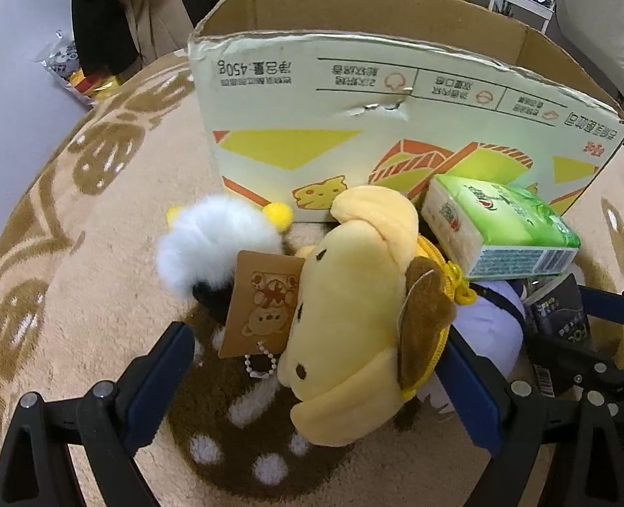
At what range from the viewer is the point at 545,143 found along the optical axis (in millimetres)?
113

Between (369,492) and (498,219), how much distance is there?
14.1 centimetres

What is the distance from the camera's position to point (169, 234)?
0.126m

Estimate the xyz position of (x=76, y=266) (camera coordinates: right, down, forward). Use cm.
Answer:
(-16.8, 1.1, 16.8)

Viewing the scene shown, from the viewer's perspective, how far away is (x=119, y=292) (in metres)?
0.157

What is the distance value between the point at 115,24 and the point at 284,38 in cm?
92.0

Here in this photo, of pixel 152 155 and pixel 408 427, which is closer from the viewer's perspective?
pixel 408 427

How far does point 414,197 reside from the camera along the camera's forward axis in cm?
15.5

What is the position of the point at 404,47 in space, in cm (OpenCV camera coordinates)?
(3.1, -6.8, 8.0)

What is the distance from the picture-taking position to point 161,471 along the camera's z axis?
0.111 metres

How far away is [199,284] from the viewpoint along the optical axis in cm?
12.2

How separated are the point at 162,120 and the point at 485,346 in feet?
0.994

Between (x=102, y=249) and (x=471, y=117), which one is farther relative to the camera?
(x=102, y=249)

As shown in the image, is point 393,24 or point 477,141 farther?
point 393,24

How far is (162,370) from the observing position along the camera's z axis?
80 mm

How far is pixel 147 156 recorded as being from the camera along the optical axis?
0.218 meters

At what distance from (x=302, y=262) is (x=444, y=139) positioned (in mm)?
84

